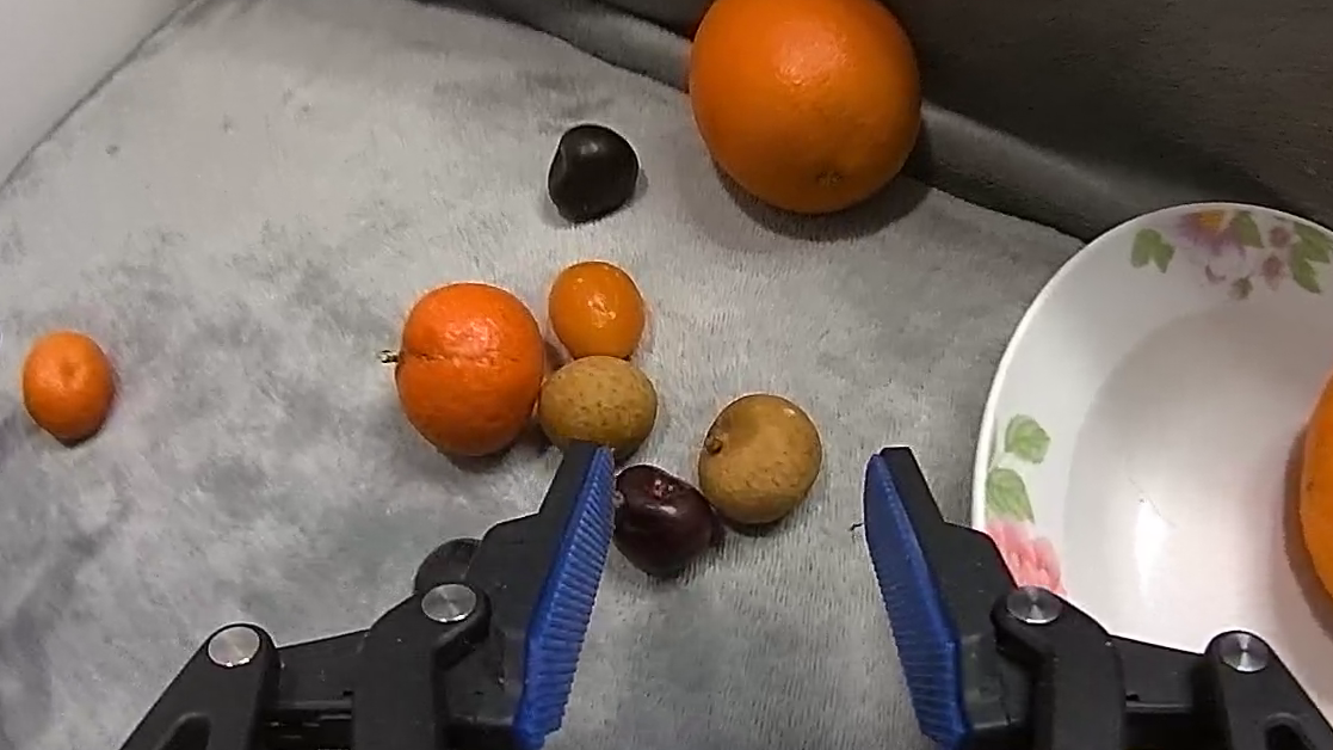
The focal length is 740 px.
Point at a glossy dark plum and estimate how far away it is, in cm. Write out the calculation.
Location: (596, 167)
Opposite edges: (575, 223), (610, 129)
Size in the image = √((610 - 575)² + (223 - 129)²) = 100 px
Physical size ≈ 3.0 cm
Distance = focal length × physical size / size in the image = 740 × 3.0 / 100 = 22.2 cm
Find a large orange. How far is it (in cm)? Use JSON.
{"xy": [801, 71], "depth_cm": 17.8}
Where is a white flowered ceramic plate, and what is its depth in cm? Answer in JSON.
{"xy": [1159, 382], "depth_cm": 16.2}
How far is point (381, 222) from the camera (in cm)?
22.1
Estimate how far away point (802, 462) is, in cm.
15.1
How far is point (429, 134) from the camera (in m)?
0.243
